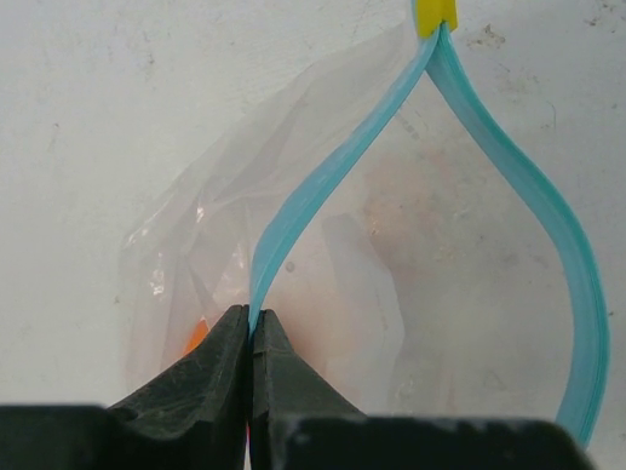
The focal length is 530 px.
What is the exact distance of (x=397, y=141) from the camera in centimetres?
34.2

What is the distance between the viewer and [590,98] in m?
0.316

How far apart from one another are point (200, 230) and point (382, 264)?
0.427 feet

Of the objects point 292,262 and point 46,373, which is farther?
point 46,373

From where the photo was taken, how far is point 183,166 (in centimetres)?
38.0

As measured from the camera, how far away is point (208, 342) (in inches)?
4.35

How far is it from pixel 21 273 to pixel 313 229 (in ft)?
0.817

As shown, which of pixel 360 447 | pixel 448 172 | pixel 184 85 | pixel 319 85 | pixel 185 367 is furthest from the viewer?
pixel 184 85

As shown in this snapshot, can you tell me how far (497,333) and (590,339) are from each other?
4.9 cm

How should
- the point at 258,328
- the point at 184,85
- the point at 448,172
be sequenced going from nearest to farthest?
the point at 258,328, the point at 448,172, the point at 184,85

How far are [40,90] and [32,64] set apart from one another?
25 millimetres

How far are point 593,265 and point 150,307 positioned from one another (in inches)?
11.34

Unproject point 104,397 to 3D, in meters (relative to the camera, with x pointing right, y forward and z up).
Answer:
(-0.158, 0.380, -0.123)

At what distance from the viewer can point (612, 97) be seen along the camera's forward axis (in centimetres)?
31.3

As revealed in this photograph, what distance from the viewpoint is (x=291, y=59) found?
1.200 feet

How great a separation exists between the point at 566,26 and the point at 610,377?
0.204 m

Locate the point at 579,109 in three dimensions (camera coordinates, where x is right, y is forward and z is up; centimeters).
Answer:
(15.3, 31.7, 7.2)

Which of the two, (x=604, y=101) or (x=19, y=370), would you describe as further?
(x=19, y=370)

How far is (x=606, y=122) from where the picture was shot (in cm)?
31.2

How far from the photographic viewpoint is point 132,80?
0.398 m

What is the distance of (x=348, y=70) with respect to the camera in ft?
1.158

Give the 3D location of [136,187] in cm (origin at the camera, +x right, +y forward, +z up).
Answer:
(-13.4, 38.9, 3.6)

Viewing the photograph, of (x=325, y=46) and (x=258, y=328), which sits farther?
(x=325, y=46)
